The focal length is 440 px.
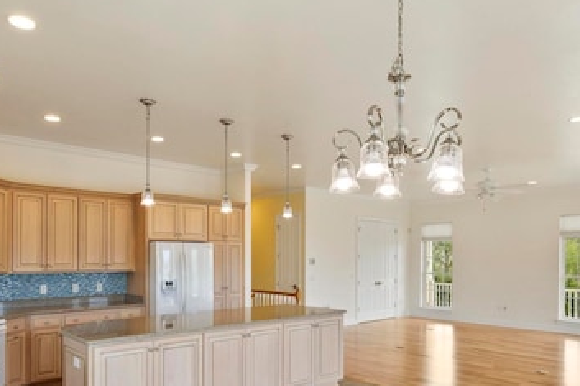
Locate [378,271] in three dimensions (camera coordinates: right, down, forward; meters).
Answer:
(2.05, 1.87, 9.99)

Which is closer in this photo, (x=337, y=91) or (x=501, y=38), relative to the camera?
(x=501, y=38)

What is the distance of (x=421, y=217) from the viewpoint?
1082cm

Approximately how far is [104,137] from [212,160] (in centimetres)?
164

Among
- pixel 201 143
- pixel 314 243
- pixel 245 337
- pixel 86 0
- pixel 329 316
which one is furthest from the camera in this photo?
pixel 314 243

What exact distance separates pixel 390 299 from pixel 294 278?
9.68 feet

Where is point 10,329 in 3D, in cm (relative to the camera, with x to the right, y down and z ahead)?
(-286, 141, 426)

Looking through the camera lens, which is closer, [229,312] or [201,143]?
[229,312]

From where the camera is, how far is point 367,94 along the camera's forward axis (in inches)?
158

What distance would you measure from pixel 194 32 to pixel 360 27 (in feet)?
3.44

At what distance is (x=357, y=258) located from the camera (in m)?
9.48

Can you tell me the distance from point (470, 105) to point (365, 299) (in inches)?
244

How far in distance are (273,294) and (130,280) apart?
221cm

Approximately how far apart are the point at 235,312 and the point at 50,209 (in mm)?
2569

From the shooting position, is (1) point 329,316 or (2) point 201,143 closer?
(1) point 329,316

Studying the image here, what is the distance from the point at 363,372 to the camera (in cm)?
540

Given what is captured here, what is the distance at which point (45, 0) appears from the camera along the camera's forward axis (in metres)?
2.60

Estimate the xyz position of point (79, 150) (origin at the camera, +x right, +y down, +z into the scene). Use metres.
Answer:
(-2.76, -0.53, 5.79)

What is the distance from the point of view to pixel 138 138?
5.38 meters

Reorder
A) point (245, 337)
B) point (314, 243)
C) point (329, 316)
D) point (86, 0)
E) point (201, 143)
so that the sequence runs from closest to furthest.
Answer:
point (86, 0)
point (245, 337)
point (329, 316)
point (201, 143)
point (314, 243)

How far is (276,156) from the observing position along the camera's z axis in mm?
6324

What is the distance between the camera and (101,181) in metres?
5.98

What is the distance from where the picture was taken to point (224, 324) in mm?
3756
